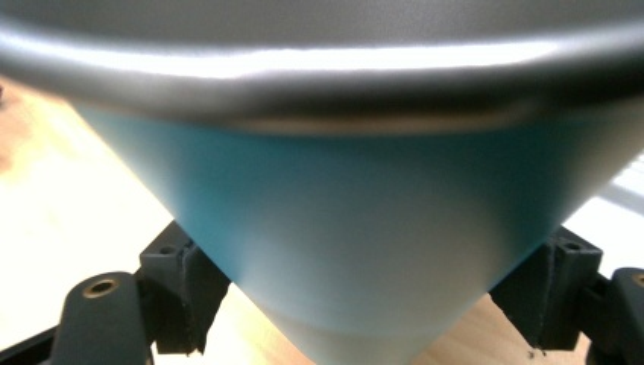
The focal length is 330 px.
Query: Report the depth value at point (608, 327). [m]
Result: 0.063
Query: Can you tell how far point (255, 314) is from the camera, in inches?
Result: 7.2
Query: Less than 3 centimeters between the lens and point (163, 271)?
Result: no
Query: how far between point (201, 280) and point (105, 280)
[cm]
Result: 1.8
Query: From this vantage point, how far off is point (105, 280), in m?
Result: 0.065
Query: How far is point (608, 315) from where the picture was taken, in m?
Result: 0.063
